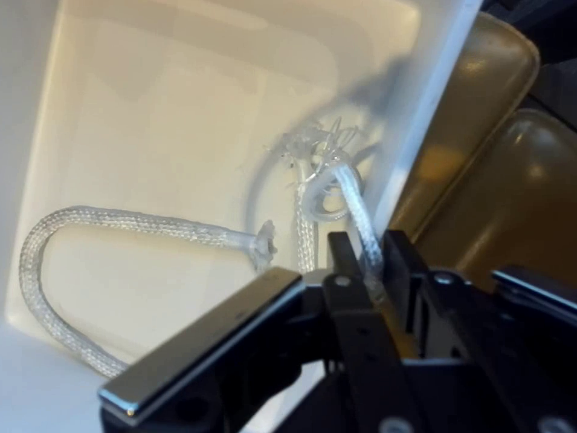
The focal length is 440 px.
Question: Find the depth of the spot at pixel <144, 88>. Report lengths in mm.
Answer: Around 283 mm.

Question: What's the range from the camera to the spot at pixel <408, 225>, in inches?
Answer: 13.0 in, roughly.

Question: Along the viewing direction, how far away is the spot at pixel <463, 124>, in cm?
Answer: Close to 31.0 cm.

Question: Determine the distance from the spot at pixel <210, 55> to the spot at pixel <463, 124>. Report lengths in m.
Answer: Around 0.177 m, point to point.

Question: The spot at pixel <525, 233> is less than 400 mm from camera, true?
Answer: yes

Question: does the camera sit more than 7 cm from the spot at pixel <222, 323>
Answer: yes

